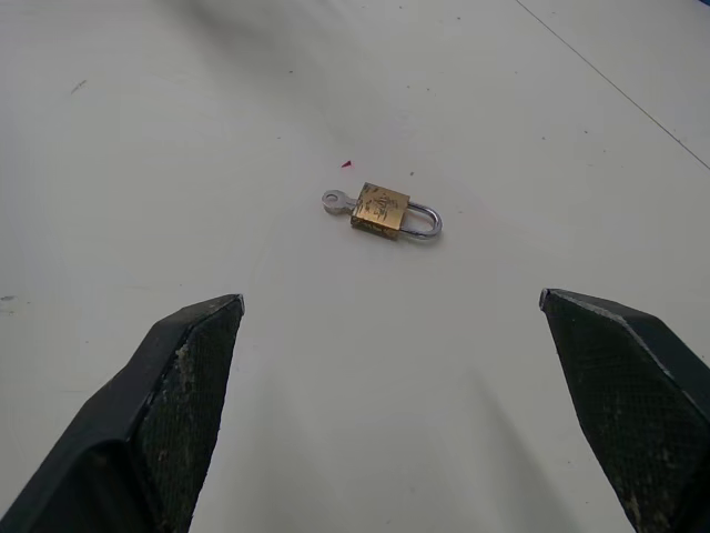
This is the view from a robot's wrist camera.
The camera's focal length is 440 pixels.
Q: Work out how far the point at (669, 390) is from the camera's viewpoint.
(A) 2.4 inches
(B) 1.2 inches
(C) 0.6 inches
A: (A) 2.4 inches
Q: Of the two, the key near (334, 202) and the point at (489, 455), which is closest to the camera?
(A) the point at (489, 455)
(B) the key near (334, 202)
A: (A) the point at (489, 455)
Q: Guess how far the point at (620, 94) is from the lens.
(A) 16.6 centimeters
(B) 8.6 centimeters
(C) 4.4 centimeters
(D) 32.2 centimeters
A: (D) 32.2 centimeters
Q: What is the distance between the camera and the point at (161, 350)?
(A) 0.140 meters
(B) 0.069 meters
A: (B) 0.069 meters
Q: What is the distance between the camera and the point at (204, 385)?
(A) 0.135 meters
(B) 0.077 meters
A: (B) 0.077 meters
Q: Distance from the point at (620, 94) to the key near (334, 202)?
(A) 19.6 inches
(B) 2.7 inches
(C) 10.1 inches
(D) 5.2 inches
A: (C) 10.1 inches
